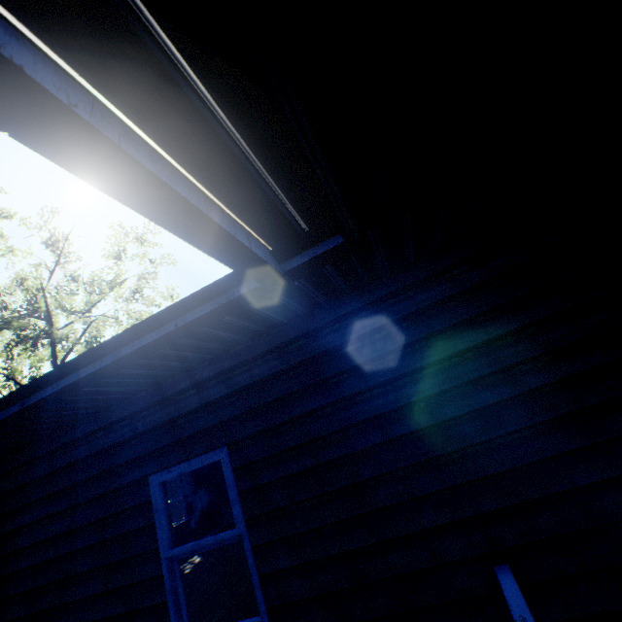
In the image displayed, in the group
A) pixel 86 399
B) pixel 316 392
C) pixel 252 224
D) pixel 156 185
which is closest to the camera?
pixel 156 185

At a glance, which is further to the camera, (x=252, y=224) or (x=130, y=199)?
(x=252, y=224)

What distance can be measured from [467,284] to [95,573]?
489 centimetres

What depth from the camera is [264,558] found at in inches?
111

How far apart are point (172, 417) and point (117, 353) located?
1.46 m

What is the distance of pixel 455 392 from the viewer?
261 centimetres

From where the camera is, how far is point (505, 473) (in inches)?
93.6

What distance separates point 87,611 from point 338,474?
3190 mm

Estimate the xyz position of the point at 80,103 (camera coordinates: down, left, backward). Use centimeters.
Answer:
(-56, 62, -84)

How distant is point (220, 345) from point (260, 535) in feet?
5.95

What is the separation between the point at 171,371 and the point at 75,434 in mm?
1750

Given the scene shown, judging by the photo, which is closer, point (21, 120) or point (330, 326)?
point (21, 120)

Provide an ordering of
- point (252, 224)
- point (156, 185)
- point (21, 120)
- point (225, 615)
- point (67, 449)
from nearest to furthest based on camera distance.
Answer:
point (21, 120) < point (156, 185) < point (252, 224) < point (67, 449) < point (225, 615)

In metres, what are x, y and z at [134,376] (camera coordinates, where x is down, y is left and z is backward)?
(0.67, 1.79, -3.16)

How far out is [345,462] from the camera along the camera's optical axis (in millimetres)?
2777

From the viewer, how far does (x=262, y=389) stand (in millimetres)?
3197

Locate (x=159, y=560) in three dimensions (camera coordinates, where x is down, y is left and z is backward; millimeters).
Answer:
(2536, 1538, -3164)

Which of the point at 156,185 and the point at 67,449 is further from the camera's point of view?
the point at 67,449

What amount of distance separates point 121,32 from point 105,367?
87.8 inches

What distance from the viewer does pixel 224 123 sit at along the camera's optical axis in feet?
3.66

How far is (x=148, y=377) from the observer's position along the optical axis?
10.9 ft

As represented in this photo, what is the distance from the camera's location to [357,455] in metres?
2.76

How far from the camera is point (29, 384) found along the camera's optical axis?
7.94ft
